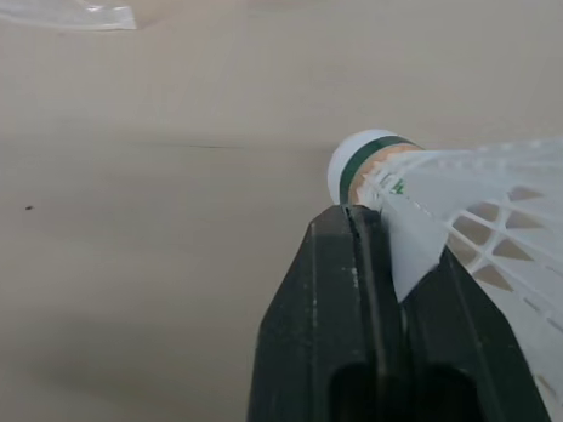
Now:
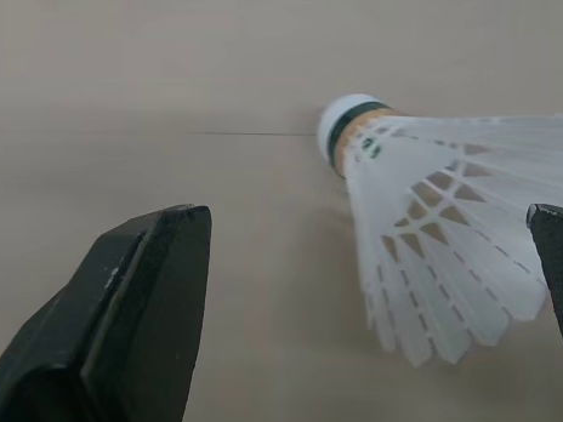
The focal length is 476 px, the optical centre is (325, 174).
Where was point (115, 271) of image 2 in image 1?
on the gripper
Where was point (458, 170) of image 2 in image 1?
moved
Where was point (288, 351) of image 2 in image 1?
out of view
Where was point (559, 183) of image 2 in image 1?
out of view
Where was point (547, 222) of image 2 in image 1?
on the gripper
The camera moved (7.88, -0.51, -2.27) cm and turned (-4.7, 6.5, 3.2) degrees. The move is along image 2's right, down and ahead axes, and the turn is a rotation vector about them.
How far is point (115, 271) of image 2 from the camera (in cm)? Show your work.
Same point in image 1: it moves with the camera, so can't triangulate
Estimated depth ≈ 6.4 cm
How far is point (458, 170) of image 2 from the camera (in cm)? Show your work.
Same point in image 1: it moved, so can't triangulate
Estimated depth ≈ 13.5 cm
